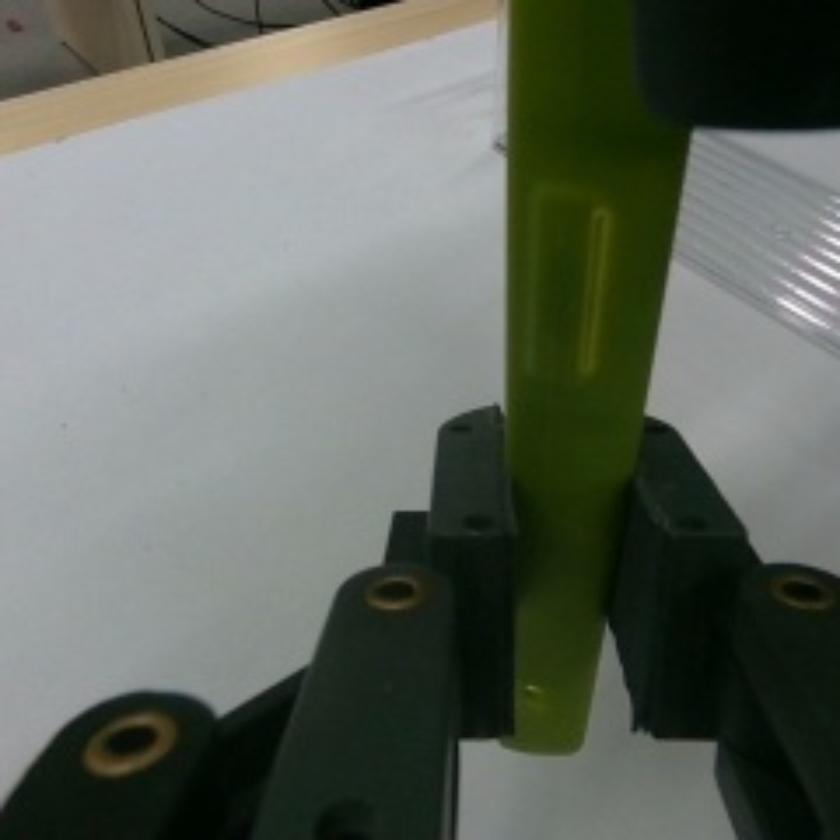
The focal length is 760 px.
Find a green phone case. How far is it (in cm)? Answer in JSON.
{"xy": [579, 351], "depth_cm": 7.6}
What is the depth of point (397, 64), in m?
0.403
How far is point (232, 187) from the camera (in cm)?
31.5
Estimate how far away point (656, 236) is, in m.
0.069
